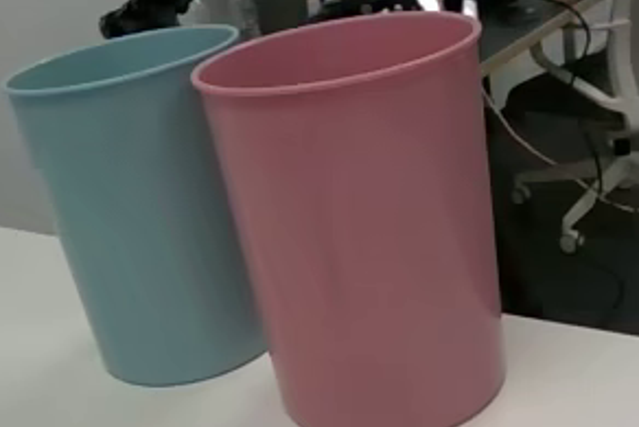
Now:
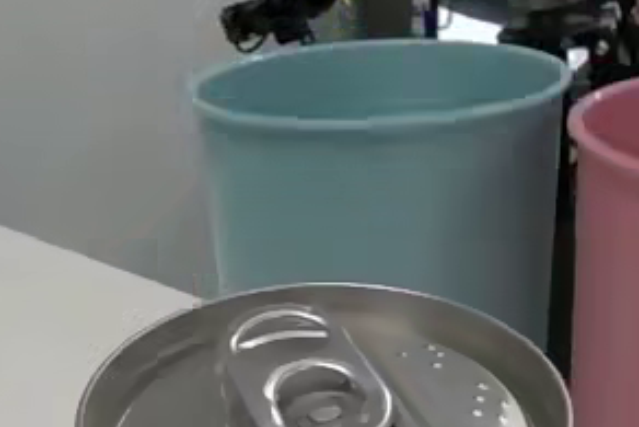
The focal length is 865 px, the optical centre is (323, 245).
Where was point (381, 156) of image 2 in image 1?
[101, 103]
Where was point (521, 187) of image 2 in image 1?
[198, 111]
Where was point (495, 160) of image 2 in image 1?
[174, 97]
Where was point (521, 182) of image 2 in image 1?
[197, 109]
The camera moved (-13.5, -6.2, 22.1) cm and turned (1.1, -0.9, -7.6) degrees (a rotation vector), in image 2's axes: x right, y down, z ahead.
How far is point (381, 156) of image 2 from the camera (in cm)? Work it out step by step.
In image 1: (101, 103)
Lens distortion: small
Without the rotation = (101, 103) rotated by (-1.1, 0.9, 7.6) degrees = (136, 93)
Parallax in x = 136 - 381 = -245 px
Pixels from centre = 136 - 323 = -187 px
Depth = (focal length * move right - pixels from centre * move ahead) / parallax = (865 * (-13.5) - (-187) * 22.1) / (-245) = (-11677.5 - (-4132.7)) / (-245) = -7544.8 / (-245) = 30.8 cm
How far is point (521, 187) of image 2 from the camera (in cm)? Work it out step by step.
In image 1: (198, 111)
Lens distortion: small
Without the rotation = (198, 111) rotated by (-1.1, 0.9, 7.6) degrees = (230, 114)
Parallax in x = 230 - 521 = -291 px
Pixels from centre = 230 - 323 = -93 px
Depth = (focal length * move right - pixels from centre * move ahead) / parallax = (865 * (-13.5) - (-93) * 22.1) / (-291) = (-11677.5 - (-2055.3)) / (-291) = -9622.2 / (-291) = 33.1 cm
